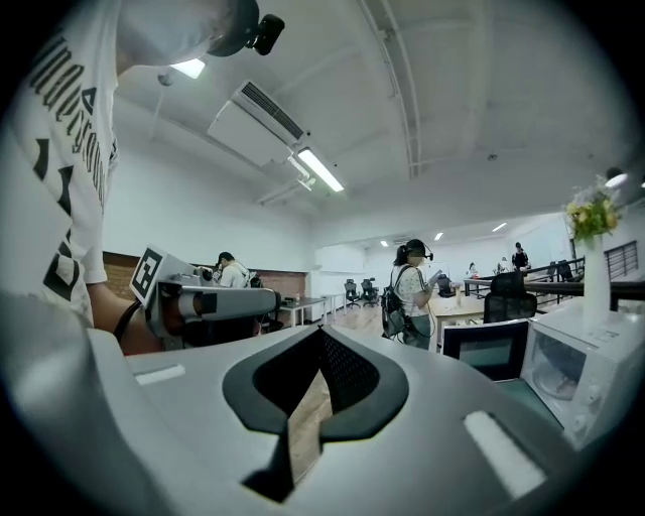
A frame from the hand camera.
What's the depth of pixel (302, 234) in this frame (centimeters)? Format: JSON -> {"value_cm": 413.1}
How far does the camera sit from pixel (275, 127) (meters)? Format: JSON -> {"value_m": 1.376}
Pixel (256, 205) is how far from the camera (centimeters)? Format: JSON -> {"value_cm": 295.6}
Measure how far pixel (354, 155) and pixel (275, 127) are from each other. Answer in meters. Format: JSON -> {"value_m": 1.674}
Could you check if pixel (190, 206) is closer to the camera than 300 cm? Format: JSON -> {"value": true}
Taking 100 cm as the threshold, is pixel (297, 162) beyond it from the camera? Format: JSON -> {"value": true}
